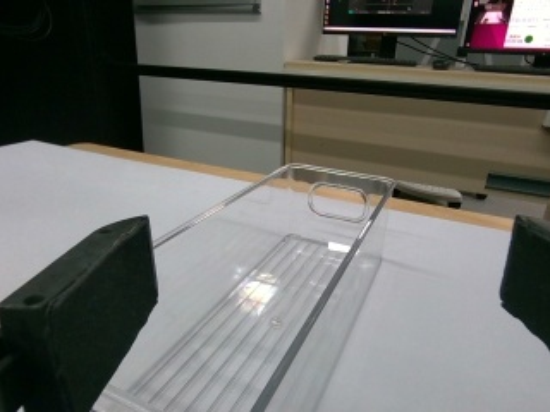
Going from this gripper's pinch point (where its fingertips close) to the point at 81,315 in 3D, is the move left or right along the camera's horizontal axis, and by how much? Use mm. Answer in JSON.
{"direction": "left", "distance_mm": 48}

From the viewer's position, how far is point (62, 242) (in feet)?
1.137

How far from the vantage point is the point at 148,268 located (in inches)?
3.62

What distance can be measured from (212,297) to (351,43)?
6.984 ft

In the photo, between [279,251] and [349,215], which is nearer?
[349,215]

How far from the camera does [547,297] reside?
7.5 centimetres

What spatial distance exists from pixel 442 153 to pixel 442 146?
0.026 m

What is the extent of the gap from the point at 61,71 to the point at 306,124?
987 mm

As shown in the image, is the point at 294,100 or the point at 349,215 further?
the point at 294,100

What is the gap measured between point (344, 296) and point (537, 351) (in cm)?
13.9

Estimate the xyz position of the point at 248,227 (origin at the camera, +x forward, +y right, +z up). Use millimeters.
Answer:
(290, -20, -17)

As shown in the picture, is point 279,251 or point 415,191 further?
point 415,191

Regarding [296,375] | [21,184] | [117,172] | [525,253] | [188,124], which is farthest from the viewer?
[188,124]

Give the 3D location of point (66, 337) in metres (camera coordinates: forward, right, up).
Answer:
(0.062, -0.034, -0.021)

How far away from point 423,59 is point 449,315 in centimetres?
176.8

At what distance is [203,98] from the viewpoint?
1.701 meters

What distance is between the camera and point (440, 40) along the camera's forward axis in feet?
5.555

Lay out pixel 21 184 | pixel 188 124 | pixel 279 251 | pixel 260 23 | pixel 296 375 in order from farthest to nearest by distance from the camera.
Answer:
pixel 188 124 → pixel 260 23 → pixel 21 184 → pixel 279 251 → pixel 296 375

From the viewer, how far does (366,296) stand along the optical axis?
0.908ft

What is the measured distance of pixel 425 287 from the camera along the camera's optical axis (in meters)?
0.288

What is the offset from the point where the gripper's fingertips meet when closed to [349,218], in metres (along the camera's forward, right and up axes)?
(0.183, 0.045, -0.004)

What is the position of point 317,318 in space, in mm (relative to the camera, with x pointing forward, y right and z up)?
(145, 17, -44)

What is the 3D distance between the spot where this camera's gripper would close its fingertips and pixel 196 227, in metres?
0.133

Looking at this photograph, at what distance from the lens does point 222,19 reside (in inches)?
59.92

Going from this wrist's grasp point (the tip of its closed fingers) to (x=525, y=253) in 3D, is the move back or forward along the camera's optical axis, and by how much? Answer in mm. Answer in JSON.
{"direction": "back", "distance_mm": 31}

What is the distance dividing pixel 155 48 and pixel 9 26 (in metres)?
0.541

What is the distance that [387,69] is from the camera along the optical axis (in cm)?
132.2
